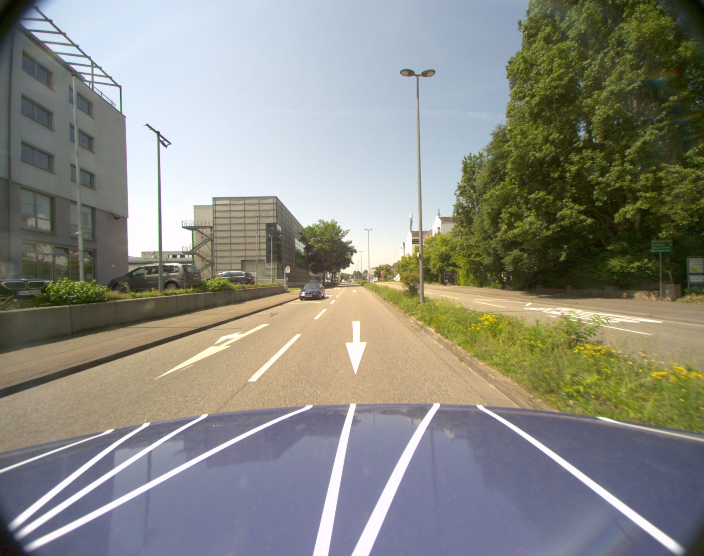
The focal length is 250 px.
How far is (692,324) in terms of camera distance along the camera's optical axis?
8309 mm

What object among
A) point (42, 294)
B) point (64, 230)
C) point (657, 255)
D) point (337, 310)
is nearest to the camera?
point (42, 294)

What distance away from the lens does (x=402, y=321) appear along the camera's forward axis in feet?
30.7

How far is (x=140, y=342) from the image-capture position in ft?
22.5

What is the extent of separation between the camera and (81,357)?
5534 mm

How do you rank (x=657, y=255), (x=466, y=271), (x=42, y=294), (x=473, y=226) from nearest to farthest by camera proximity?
(x=42, y=294) < (x=657, y=255) < (x=473, y=226) < (x=466, y=271)

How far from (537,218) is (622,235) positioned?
5195 mm

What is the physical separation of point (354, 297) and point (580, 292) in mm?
16616

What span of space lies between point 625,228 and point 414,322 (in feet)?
58.0

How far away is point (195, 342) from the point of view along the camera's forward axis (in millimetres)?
7160

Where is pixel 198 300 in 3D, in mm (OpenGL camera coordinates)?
(-7955, -1005, -12697)

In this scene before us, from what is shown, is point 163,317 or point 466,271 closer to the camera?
point 163,317

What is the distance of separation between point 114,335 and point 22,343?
1.75 meters

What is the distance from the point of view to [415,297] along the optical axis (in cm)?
1289

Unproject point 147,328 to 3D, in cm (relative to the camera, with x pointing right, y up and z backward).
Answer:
(-712, -166, -853)

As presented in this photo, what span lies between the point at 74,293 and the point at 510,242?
79.0ft

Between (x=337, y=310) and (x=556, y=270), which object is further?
(x=556, y=270)

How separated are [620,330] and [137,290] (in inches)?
793

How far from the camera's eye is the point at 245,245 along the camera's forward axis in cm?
4163

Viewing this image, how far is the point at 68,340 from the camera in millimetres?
6817

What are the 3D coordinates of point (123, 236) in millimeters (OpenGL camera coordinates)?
(-21179, 4101, -22767)

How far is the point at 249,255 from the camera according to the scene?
137 ft

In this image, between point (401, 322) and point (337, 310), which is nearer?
point (401, 322)
